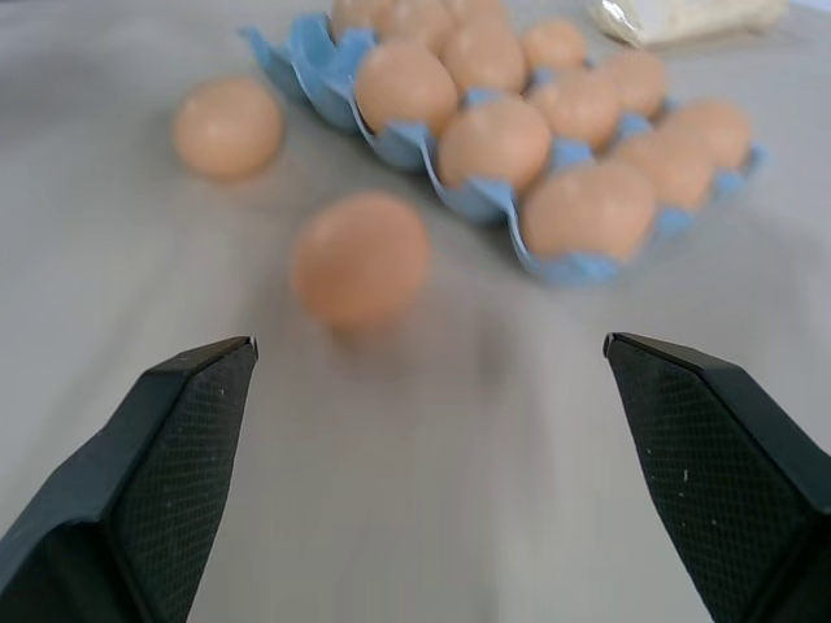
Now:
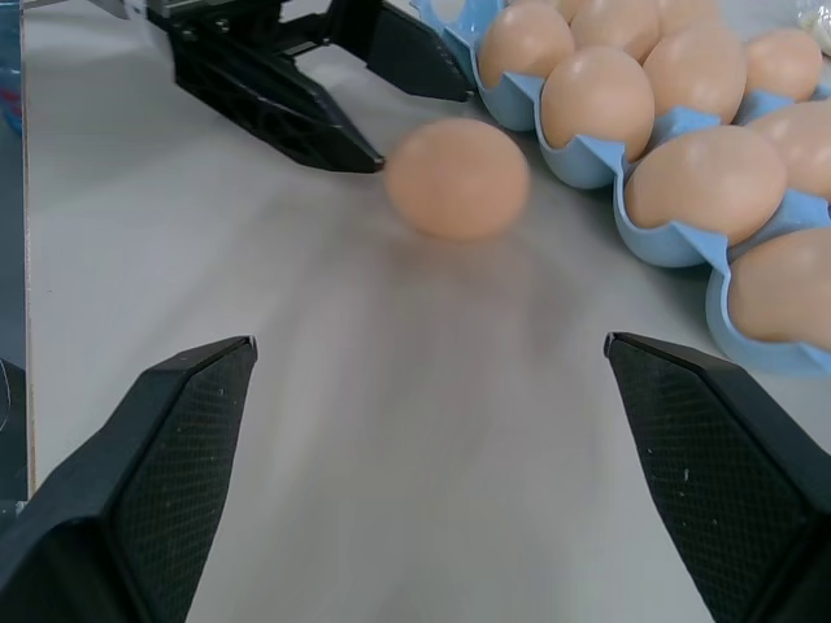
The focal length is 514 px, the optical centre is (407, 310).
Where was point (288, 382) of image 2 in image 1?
hidden
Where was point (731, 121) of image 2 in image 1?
[520, 92]
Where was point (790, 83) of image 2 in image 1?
[562, 60]
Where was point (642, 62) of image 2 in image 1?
[445, 57]
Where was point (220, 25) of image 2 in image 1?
moved
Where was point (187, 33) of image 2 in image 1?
moved
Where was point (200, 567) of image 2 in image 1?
on the gripper
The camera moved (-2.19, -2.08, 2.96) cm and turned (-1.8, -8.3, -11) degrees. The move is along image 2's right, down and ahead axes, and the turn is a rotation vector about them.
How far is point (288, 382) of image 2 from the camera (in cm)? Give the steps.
In image 1: hidden, so can't triangulate
Depth by eye ≈ 15.0 cm
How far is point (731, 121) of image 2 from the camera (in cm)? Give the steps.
In image 1: (520, 92)
Lens distortion: small
With the camera's turn undone = (520, 92) rotated by (1.8, 8.3, 11) degrees = (648, 96)
Shift in x = 648 − 731 = -83 px
Pixels from centre = 648 − 407 = 241 px
Depth = (focal length × move right − pixels from centre × move ahead) ÷ shift = (514 × (-2.19) − 241 × 2.96) ÷ (-83) = (-1125.66 − 713.36) ÷ (-83) = -1839.02 ÷ (-83) = 22.2 cm
